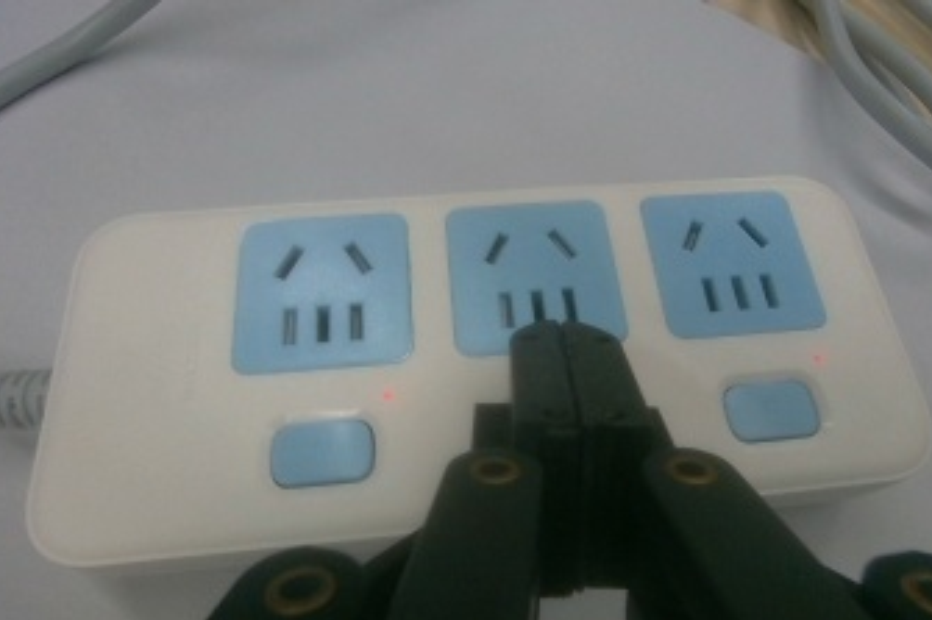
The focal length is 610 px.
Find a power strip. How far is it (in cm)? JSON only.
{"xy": [282, 354], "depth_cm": 11.6}
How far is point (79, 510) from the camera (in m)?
0.103
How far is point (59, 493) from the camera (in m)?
0.104
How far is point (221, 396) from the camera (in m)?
0.112
